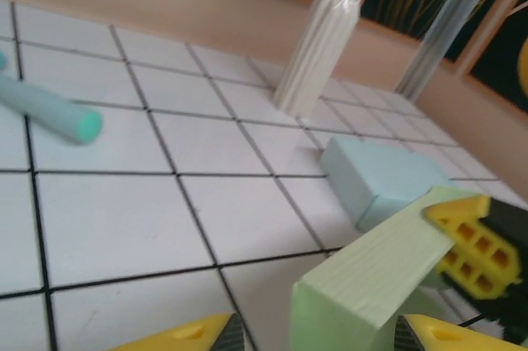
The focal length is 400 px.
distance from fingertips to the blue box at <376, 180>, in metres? 0.307 m
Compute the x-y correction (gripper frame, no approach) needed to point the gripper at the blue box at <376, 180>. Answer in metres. 0.059 m to the right / 0.095 m down
